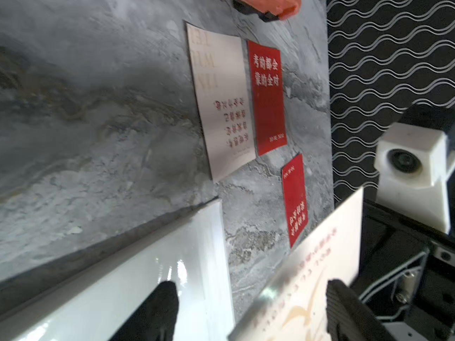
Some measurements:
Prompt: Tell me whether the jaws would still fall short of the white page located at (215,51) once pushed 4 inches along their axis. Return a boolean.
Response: true

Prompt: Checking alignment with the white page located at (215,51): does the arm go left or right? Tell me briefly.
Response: Left for the white page located at (215,51).

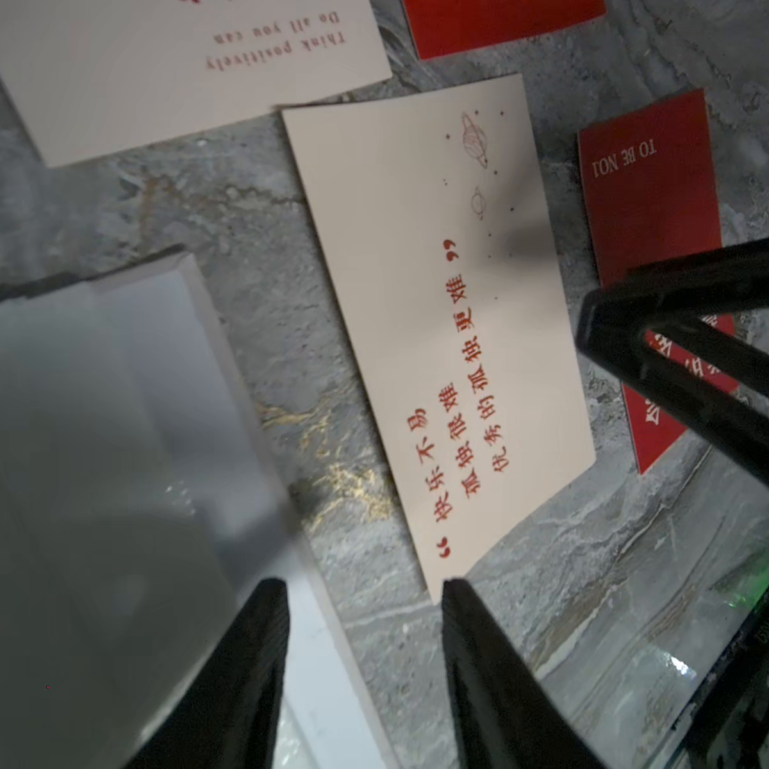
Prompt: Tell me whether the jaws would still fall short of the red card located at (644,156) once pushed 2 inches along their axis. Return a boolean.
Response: true

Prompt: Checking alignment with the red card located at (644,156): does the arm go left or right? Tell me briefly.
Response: Right for the red card located at (644,156).

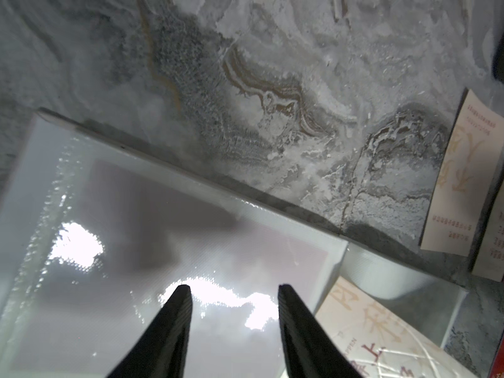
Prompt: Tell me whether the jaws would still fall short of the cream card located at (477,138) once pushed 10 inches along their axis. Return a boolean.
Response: false

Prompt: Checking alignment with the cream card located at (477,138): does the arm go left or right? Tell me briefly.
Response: Right for the cream card located at (477,138).

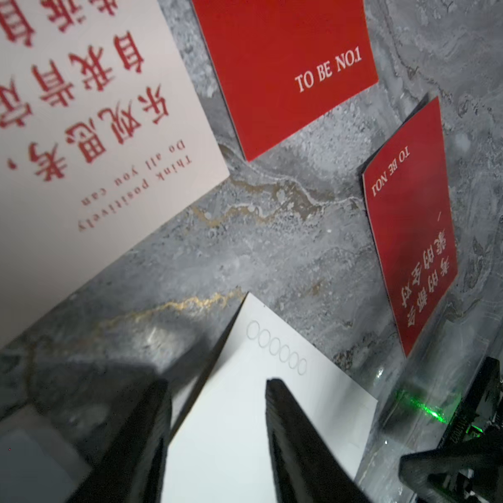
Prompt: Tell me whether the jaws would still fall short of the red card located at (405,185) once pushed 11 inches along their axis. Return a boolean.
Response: false

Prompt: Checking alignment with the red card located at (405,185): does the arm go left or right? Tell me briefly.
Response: Right for the red card located at (405,185).

